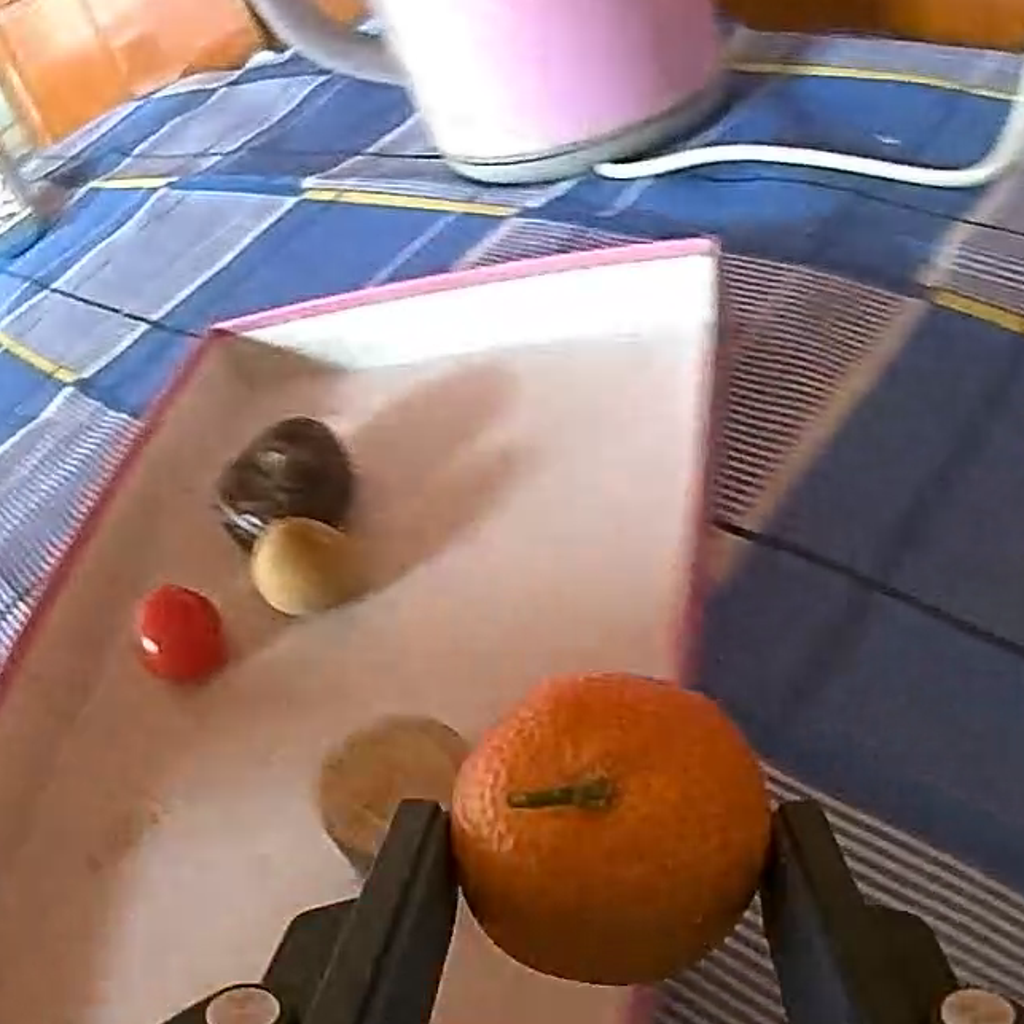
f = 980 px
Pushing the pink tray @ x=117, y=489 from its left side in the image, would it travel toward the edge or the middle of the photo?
The middle.
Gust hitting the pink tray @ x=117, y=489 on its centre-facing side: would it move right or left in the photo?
Left.
